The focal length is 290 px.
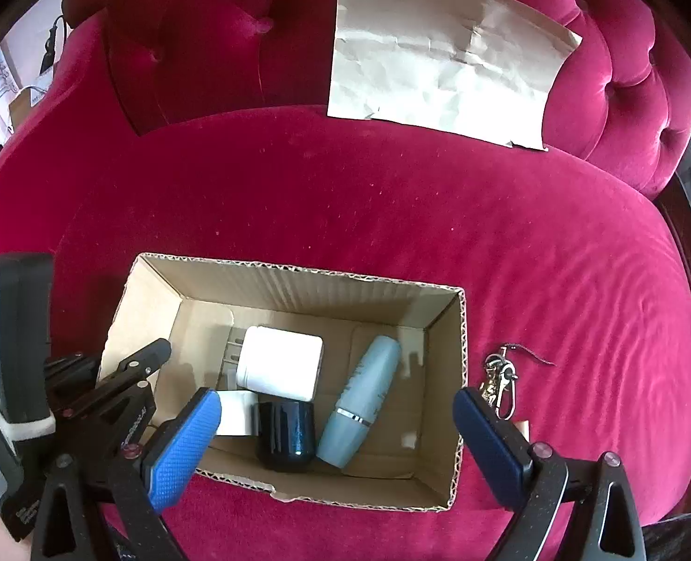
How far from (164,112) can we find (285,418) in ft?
1.677

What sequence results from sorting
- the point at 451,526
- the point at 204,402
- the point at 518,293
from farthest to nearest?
the point at 518,293
the point at 451,526
the point at 204,402

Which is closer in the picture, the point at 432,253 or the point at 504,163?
the point at 432,253

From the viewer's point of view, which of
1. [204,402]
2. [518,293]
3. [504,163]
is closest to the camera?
[204,402]

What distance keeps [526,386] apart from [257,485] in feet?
0.671

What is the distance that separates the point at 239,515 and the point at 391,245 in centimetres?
24.6

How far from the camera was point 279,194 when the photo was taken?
0.263m

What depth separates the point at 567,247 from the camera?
0.237m

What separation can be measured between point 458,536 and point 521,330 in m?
0.174

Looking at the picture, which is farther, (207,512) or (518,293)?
(518,293)

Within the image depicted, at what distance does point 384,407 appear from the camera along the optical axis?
0.580 ft

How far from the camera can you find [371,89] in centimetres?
30.8

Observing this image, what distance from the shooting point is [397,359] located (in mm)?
178

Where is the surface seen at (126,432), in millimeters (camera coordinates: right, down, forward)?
(-105, 70, 92)

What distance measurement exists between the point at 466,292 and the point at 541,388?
0.346 feet

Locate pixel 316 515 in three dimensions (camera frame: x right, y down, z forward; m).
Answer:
(-0.020, 0.161, 0.147)

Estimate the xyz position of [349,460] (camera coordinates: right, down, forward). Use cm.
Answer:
(0.3, 11.7, 16.0)

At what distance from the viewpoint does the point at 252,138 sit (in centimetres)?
30.8

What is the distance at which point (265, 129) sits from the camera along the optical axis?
0.316 m

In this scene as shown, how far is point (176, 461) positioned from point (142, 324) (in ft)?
0.461

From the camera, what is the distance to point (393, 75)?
0.968ft

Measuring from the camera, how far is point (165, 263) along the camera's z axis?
0.537ft

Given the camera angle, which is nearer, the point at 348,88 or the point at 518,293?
the point at 518,293
